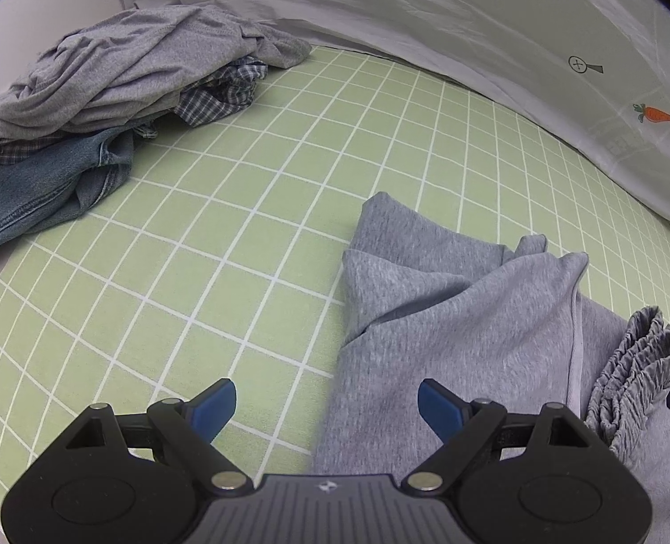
At what distance from the camera does the green grid mat at x=221, y=258 appear? [millimetres]
Roughly 214 millimeters.
What is the distance between the green grid mat at x=221, y=258 and the point at x=552, y=315, measured point to point? [millimetres]
Roughly 233 millimeters in a straight line.
Where along the depth axis is the point at x=403, y=407, counting from the camera? [millimetres]
158 millimeters or so.
how far apart the point at x=391, y=446 and the point at x=57, y=281
[millimetres]
Straight line: 260 millimeters.
farther from camera: the point at x=393, y=299 or the point at x=378, y=53?
I'd go with the point at x=378, y=53.
what depth is the point at x=391, y=446 at
[millimetres]
151 millimeters.
I need to know if the point at x=377, y=406 is closer than 80 millimeters to the camera.
No.
Guess how far the point at x=552, y=315 is from the lens. [millimetres]
196 millimeters, roughly.
